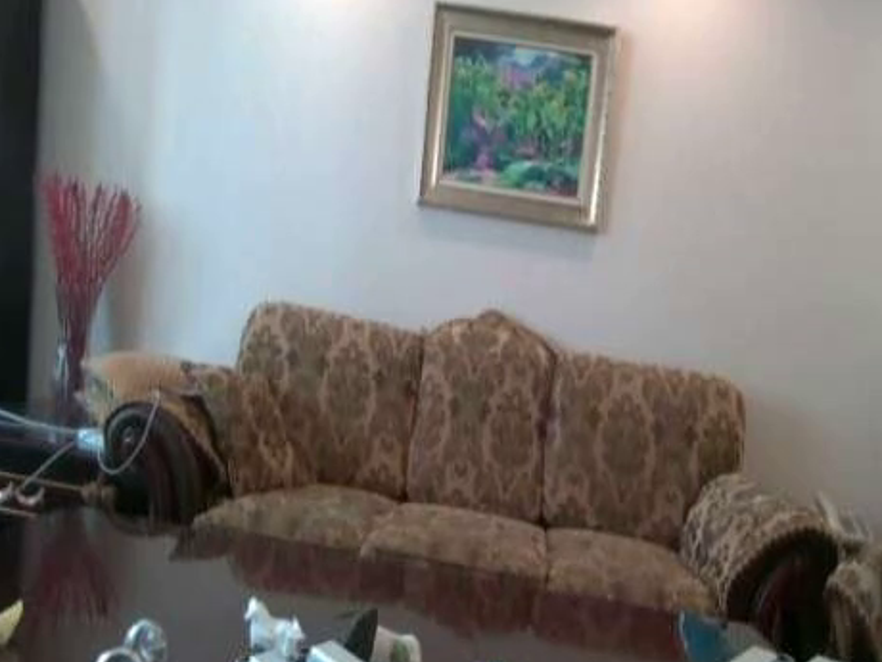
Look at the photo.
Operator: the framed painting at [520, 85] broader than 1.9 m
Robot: no
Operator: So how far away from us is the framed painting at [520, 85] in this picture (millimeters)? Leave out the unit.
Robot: 2714
